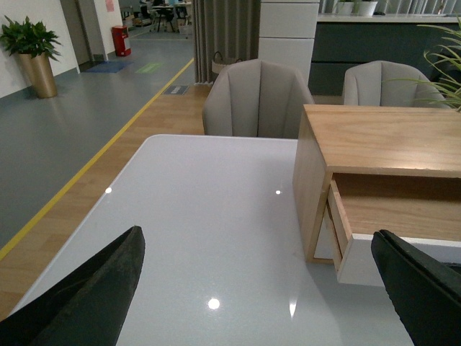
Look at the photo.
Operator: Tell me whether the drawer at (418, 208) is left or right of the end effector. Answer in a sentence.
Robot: The lateral correction needed for the drawer at (418, 208) is to the right.
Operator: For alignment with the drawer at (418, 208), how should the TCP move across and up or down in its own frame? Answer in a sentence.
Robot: The sideways and vertical offset from the gripper's axis to the drawer at (418, 208) is 11.1 inches right and 7.6 inches down.
